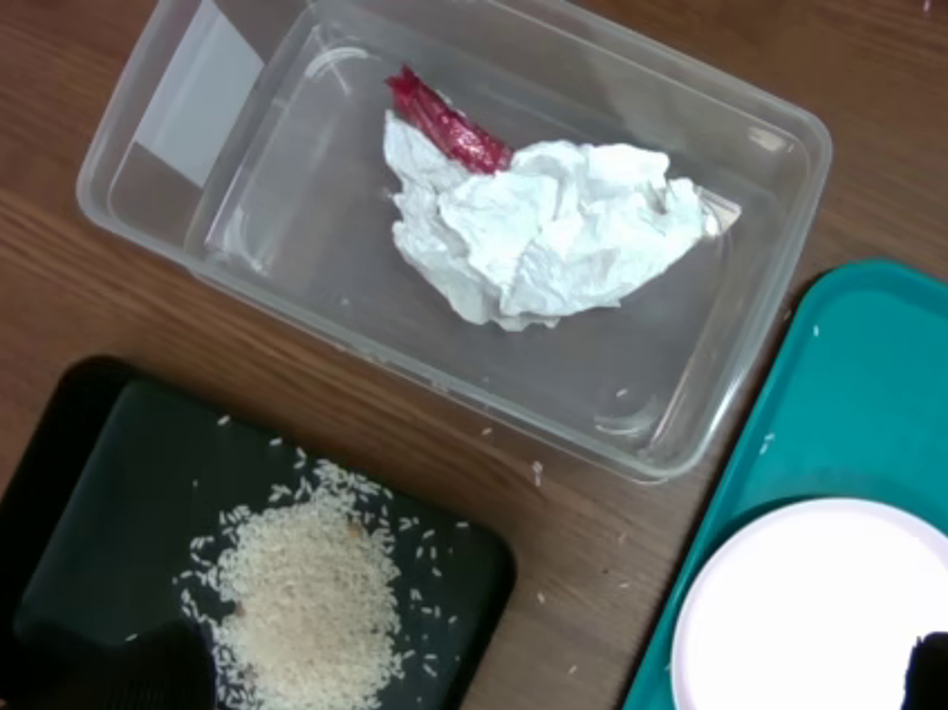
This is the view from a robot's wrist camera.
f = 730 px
**Against the white plate at 837,581, is the black tray at 140,466 positioned right or left in this shot?**
left

**After the gripper moves 67 centimeters in its pointing direction, are the fingertips short of the point level with the black tray at 140,466? Reply YES or NO.**
NO

**Would the fingertips end up short of the white plate at 837,581 if the gripper moved forward exactly 10 centimeters? Reply YES or NO.**
YES

